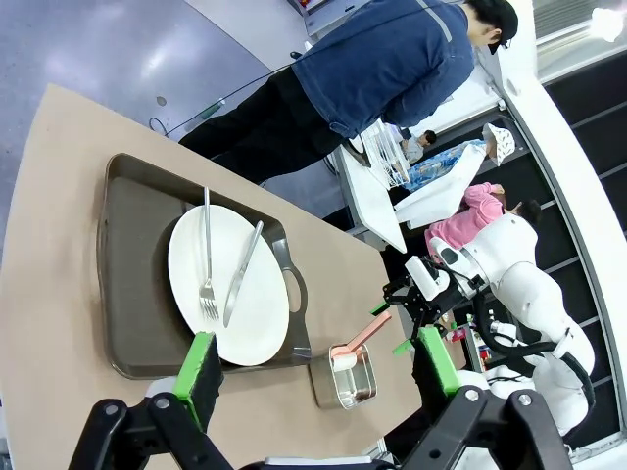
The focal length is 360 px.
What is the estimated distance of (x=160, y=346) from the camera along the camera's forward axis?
15.40 inches

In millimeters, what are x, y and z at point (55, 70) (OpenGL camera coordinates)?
(-1176, 776, -1190)

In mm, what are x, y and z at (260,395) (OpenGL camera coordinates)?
(-80, -234, -503)

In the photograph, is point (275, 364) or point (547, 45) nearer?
point (275, 364)

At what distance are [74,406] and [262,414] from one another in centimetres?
28.8

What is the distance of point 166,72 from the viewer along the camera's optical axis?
6.269 ft

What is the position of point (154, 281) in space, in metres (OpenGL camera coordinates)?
(-0.201, -0.052, -0.421)

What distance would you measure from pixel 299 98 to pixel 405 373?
0.946m

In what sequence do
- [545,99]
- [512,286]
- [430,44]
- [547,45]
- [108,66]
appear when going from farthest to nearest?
[545,99]
[547,45]
[108,66]
[430,44]
[512,286]

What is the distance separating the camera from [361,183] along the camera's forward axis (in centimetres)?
157.8

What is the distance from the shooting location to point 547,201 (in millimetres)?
3607

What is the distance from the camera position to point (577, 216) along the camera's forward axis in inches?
125.33

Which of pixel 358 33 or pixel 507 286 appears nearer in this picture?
pixel 507 286

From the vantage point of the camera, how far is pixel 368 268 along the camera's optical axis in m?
1.143

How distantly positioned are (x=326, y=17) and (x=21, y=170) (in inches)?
156.86

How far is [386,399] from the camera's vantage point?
0.875m

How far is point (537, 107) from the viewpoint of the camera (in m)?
3.635

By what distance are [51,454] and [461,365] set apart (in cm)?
280.5

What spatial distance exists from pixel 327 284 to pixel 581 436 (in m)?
4.208

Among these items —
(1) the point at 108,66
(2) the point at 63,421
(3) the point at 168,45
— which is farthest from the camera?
(3) the point at 168,45

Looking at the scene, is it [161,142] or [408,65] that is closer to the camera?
[161,142]

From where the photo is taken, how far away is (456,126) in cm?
440.5

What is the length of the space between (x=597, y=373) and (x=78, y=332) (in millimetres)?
4458
